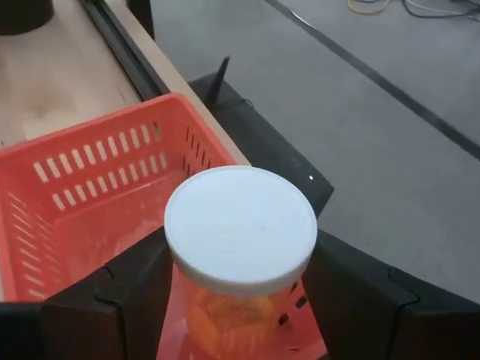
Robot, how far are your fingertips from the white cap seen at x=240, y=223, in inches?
approx. 0.8 inches

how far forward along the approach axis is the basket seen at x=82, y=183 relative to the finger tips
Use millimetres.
approx. 87 millimetres

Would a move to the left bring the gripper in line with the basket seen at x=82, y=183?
yes

